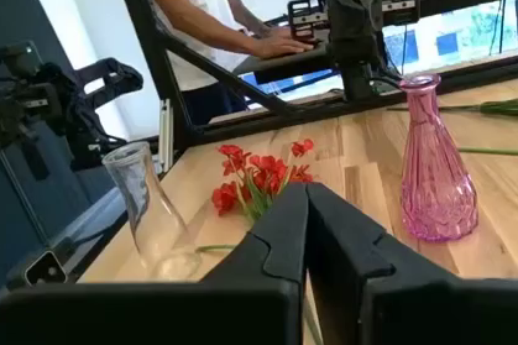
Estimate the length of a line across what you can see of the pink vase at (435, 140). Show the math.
Physical span ≈ 14.9 cm
Edges: (432, 74), (441, 240)
Span in the image = √((441 - 432)² + (240 - 74)²) = 166 px
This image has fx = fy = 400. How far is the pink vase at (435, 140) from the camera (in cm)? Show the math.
Depth = focal length · physical span / span in the image = 400 · 14.9 / 166 = 35.9 cm
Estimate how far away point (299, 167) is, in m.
0.592
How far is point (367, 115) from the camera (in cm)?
71.9
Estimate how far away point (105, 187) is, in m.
2.983
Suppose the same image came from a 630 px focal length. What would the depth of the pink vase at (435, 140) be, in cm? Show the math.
Depth = focal length · physical span / span in the image = 630 · 14.9 / 166 = 56.5 cm
